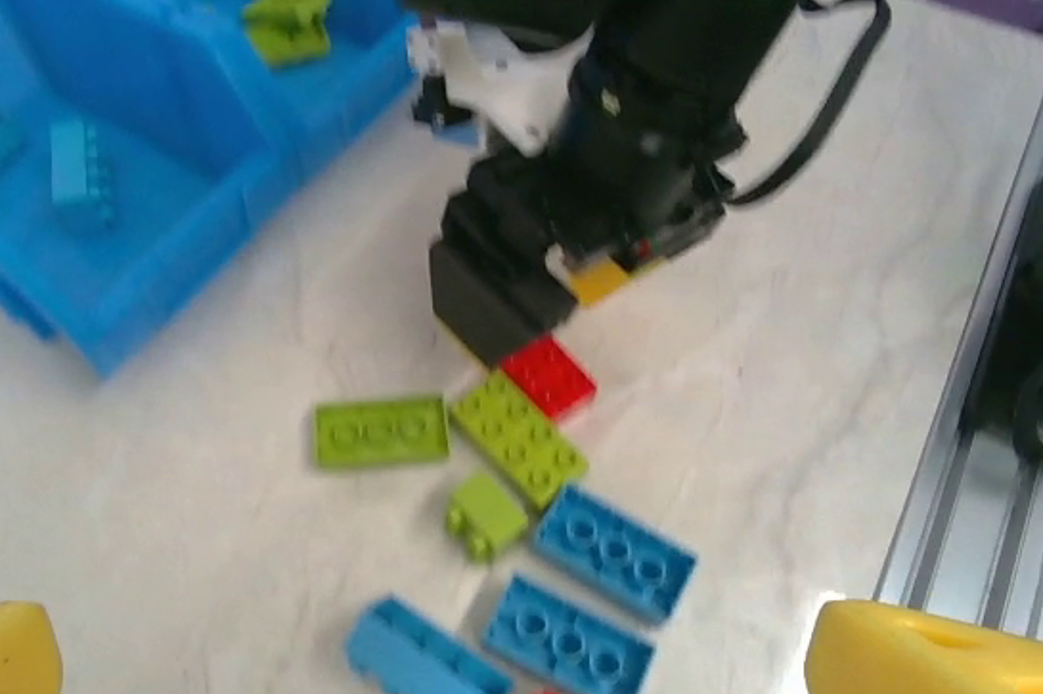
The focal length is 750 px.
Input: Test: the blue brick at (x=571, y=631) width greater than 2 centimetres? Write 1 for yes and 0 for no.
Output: 1
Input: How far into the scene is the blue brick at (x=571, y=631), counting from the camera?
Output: 303 millimetres
